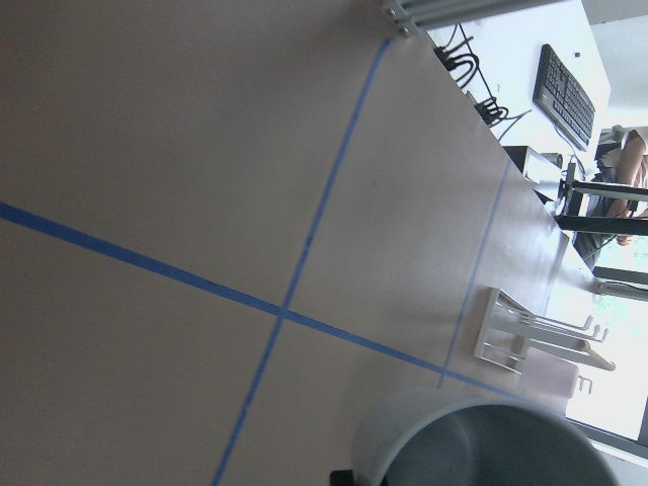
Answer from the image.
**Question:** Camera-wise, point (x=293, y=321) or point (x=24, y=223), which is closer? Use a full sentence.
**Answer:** Looking at point (x=293, y=321) and point (x=24, y=223), the camera sits closer to point (x=24, y=223).

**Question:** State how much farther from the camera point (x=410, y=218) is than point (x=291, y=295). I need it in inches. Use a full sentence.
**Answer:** The depth offset of point (x=410, y=218) relative to point (x=291, y=295) is 5.7 inches.

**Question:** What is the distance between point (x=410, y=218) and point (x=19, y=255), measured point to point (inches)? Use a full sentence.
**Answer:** The segment joining point (x=410, y=218) and point (x=19, y=255) has a length of 18.4 inches.

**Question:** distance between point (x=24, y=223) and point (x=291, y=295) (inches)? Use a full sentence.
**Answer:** The actual distance between point (x=24, y=223) and point (x=291, y=295) is close to 10.2 inches.

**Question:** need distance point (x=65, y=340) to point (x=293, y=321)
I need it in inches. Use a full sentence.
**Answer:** As the crow flies, point (x=65, y=340) to point (x=293, y=321) is 9.0 inches.

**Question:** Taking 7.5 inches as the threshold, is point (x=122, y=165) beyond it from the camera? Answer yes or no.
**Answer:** Yes.

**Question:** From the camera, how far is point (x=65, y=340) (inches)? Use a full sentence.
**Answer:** Point (x=65, y=340) has a depth from the camera of 13.6 inches.

